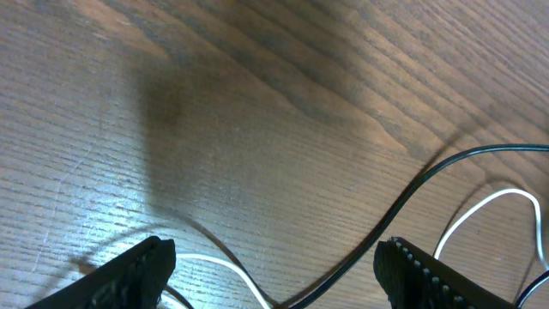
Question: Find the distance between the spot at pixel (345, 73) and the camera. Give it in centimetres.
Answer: about 17.3cm

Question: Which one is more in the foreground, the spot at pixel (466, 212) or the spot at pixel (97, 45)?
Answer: the spot at pixel (97, 45)

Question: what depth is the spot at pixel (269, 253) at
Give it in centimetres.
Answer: about 17.3cm

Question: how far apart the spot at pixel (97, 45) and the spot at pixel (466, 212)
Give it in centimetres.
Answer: about 27.0cm

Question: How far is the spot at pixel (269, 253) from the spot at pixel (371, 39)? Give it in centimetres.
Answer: about 14.9cm

